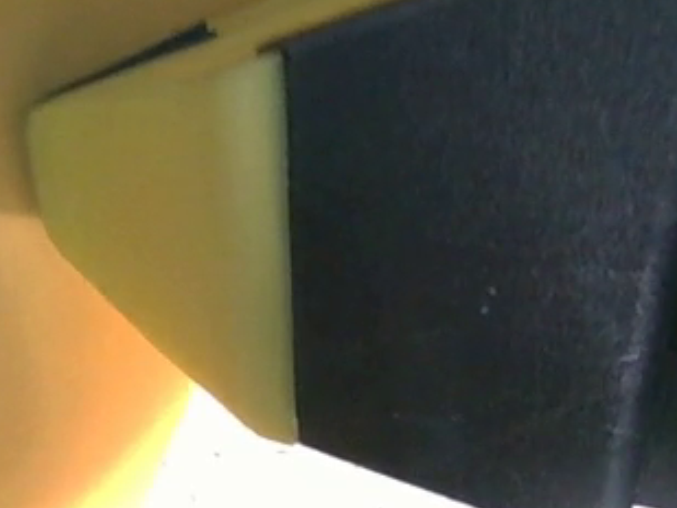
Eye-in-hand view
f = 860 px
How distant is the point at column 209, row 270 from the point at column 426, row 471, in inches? 1.0 inches
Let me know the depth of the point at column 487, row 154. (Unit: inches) 2.5 inches
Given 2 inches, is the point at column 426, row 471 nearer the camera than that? no
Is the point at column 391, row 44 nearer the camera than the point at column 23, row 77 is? yes
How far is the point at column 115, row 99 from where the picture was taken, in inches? 3.1 inches
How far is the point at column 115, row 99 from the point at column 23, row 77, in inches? 0.9 inches
